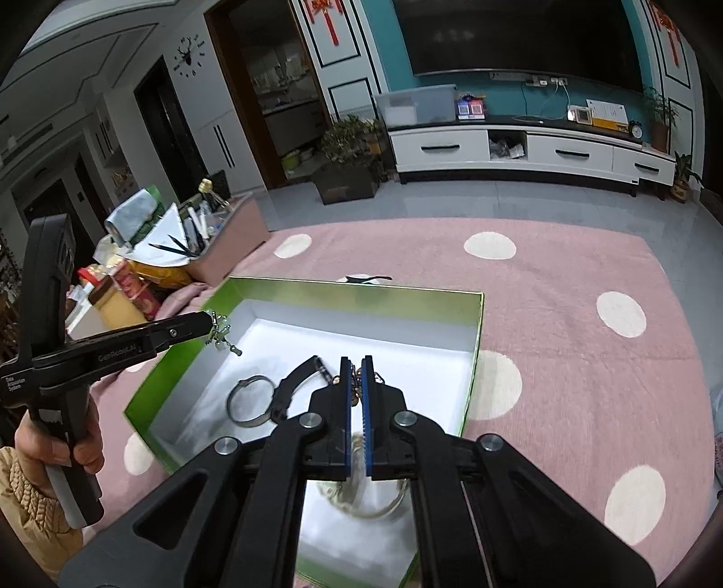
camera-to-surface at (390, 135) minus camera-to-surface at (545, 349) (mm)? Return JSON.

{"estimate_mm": 1297}

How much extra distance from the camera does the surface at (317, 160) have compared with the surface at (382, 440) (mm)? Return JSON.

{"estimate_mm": 3001}

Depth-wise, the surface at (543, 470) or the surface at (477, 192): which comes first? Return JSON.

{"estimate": "surface at (543, 470)"}

